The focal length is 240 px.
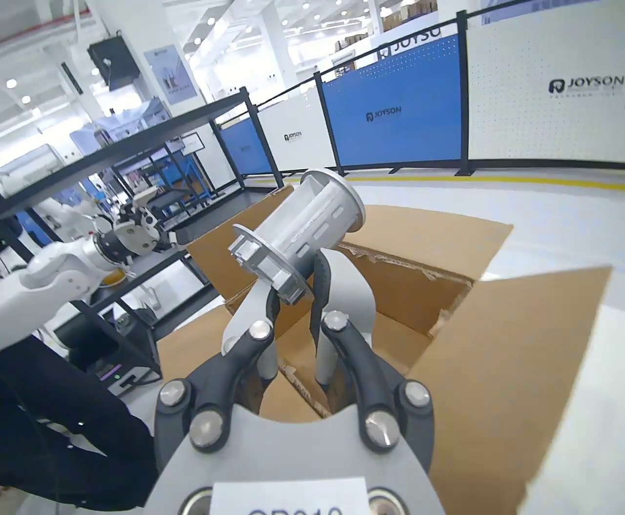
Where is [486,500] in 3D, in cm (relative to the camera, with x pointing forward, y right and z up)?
(12.7, 10.9, -14.5)

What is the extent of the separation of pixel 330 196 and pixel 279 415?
0.690 ft

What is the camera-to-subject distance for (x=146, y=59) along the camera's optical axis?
9.688 ft

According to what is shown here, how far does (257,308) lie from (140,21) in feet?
14.853

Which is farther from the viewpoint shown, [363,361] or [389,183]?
[389,183]

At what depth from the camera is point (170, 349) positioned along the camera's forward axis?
1.129ft

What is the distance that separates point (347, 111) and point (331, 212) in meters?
2.975

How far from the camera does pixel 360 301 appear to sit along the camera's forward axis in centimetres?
9.6

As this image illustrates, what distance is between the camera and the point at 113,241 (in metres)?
0.420

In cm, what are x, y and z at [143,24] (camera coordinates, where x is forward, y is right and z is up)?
(272.0, -209.7, 302.7)

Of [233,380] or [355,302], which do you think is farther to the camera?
[355,302]

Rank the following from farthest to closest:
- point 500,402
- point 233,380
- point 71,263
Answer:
point 71,263
point 500,402
point 233,380

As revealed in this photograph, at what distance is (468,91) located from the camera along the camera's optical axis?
1.727 meters

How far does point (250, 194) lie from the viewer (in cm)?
101.0

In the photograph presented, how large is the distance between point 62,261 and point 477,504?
0.627 m

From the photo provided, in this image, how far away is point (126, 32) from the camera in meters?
2.635

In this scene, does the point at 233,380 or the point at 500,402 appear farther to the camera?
the point at 500,402

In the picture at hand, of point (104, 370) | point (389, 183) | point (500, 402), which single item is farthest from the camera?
point (389, 183)

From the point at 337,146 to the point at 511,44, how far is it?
1.858 meters

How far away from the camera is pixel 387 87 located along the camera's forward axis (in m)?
2.140

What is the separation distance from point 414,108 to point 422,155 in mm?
450

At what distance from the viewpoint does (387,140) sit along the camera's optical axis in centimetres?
245.2

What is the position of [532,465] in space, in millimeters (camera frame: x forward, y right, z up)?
(128, 140, -127)
